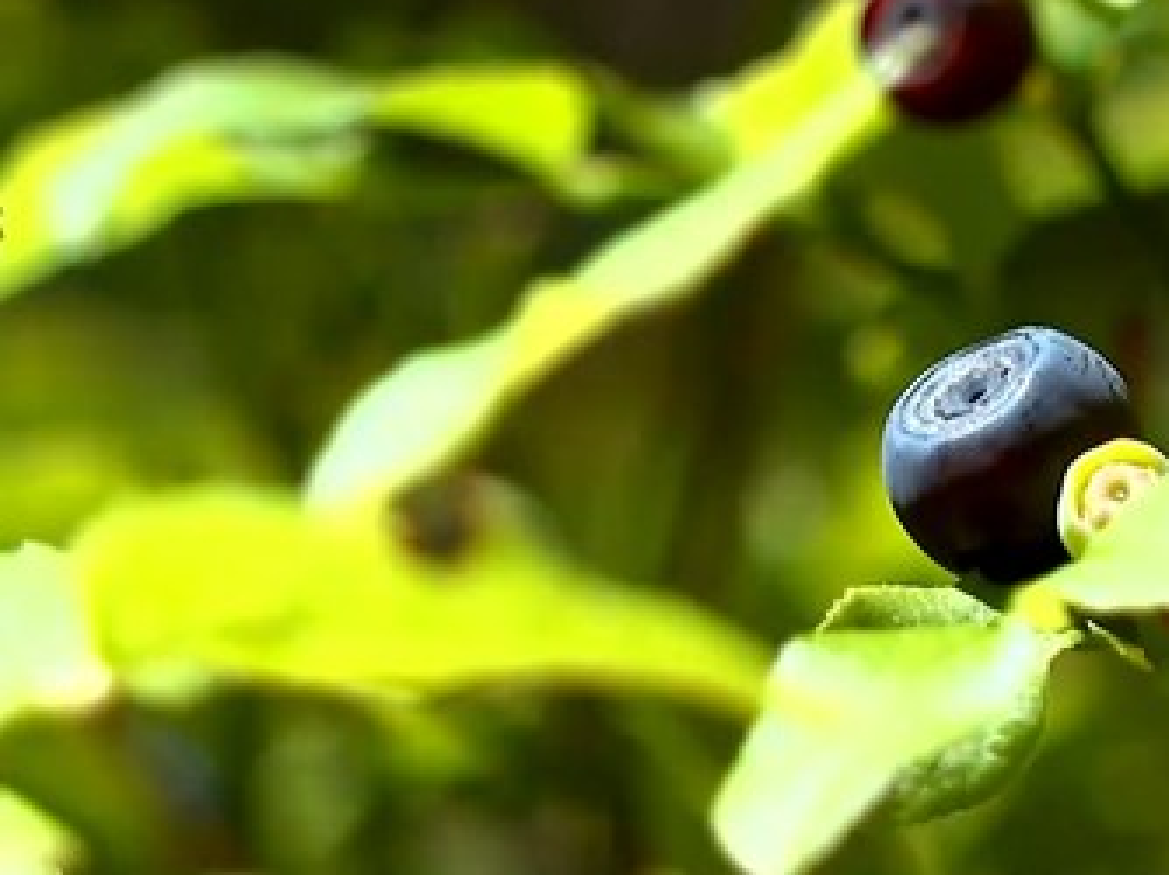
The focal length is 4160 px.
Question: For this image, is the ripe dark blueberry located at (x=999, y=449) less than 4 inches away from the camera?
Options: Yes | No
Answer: No

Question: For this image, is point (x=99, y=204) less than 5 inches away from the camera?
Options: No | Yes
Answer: No

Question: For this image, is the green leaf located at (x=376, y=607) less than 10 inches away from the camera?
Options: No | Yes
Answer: Yes

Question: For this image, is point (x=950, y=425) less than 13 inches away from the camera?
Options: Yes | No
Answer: Yes

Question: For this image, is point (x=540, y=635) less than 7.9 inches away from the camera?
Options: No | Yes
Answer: Yes

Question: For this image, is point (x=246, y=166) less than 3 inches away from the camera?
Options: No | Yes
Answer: No

